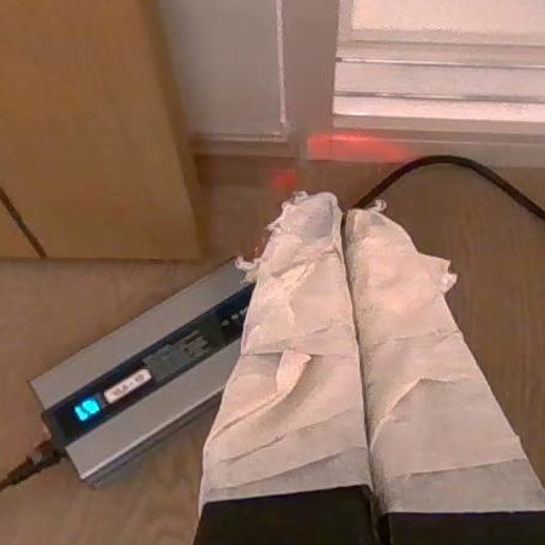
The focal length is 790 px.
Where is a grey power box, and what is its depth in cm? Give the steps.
Location: (142, 382)
Edge pixels: (128, 323), (187, 421)
Size in pixels = √((187 − 128)² + (421 − 323)²) = 114 px
Actual size ≈ 10.5 cm
Depth = focal length × actual size / size in pixels = 790 × 10.5 / 114 = 72.8 cm
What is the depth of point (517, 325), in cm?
76.0
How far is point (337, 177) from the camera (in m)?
0.831
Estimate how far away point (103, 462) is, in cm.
66.9
